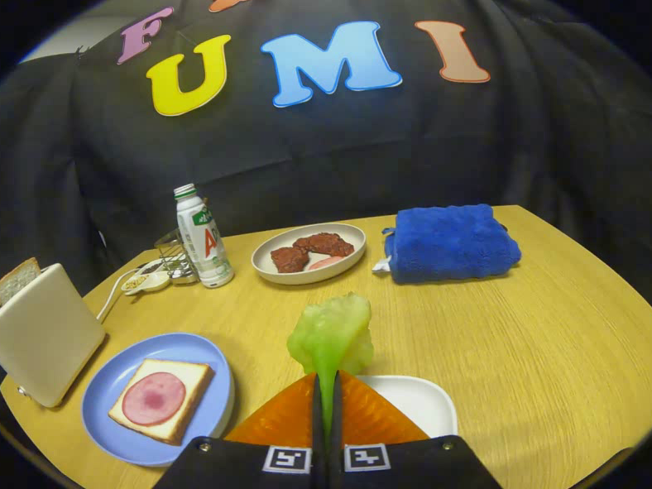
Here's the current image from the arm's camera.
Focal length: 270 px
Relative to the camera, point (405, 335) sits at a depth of 26.1 centimeters.
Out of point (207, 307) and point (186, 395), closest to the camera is point (186, 395).
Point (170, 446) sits 14.0 centimeters from the camera.
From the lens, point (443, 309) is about 28.6 centimeters away.
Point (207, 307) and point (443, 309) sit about 34.9 centimeters from each other.
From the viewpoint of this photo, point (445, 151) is 63.9 centimeters away.
